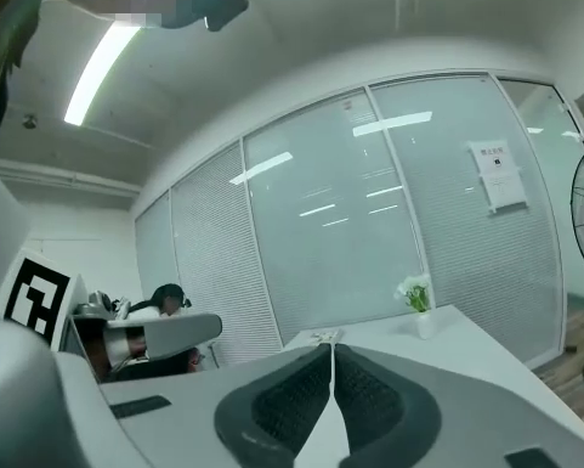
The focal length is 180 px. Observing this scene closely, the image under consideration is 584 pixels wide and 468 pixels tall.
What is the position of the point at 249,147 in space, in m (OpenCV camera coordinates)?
(-0.368, -0.715, 1.499)

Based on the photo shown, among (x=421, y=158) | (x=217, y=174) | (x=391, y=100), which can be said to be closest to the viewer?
(x=421, y=158)

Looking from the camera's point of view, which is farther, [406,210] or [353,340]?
[406,210]

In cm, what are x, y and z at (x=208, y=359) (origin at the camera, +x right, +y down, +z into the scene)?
(-84.3, 113.9, 148.3)

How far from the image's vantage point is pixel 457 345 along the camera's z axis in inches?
16.23

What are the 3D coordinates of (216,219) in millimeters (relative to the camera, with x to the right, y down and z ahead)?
(-643, -129, 1571)

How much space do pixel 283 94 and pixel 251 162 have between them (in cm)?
66.1

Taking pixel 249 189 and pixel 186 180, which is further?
pixel 186 180

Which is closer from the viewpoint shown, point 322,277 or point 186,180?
point 322,277

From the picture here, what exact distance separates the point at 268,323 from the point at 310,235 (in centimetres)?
72.5

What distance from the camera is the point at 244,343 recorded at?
1.369 metres

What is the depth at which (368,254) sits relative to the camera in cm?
102.1

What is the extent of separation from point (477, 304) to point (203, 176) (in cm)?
238.7

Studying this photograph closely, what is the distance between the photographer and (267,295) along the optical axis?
1.295m

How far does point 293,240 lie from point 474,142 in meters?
1.387

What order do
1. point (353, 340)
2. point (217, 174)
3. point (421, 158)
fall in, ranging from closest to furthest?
point (353, 340) → point (421, 158) → point (217, 174)

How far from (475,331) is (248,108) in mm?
2214

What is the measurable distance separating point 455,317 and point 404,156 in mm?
980

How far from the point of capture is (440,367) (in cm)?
35.9

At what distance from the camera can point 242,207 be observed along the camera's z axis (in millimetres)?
1455

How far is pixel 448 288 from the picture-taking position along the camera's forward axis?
0.789 metres

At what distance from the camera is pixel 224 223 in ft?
5.018

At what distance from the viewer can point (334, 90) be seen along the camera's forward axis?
47.43 inches
